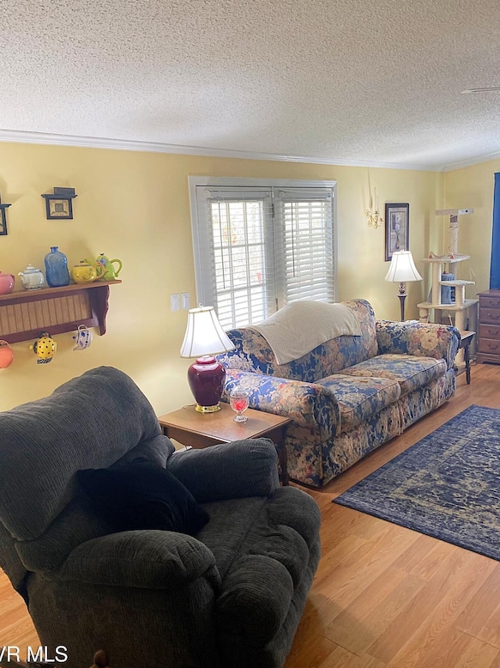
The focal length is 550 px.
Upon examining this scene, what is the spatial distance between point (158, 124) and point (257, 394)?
1.68 meters

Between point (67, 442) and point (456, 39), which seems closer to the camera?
point (67, 442)

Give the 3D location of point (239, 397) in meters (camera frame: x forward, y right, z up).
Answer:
(3.05, -0.06, -0.35)

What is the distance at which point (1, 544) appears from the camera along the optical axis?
1855 millimetres

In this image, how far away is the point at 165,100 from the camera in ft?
8.87

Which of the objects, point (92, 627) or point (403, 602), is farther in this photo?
point (403, 602)

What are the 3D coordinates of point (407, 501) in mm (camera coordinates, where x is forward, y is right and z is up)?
(3195, 918, -970)

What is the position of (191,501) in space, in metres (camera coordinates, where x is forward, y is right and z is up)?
(2.16, -0.23, -0.66)

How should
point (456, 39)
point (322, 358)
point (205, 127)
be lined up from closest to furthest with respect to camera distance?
1. point (456, 39)
2. point (205, 127)
3. point (322, 358)

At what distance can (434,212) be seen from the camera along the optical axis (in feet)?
21.4

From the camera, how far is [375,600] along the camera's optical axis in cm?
242

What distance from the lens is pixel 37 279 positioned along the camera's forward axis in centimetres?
283

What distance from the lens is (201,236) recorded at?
3830 millimetres

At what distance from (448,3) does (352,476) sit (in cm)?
265

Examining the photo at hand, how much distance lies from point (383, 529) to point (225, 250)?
219 cm

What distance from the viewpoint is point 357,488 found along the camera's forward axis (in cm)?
338

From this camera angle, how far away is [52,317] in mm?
2956

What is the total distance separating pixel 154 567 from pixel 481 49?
9.08ft

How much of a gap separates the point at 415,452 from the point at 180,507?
2.28m

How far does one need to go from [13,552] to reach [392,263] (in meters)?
4.58

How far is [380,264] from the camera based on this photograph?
19.4ft

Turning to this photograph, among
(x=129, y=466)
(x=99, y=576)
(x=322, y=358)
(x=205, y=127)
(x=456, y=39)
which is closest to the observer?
(x=99, y=576)

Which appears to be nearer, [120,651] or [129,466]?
[120,651]
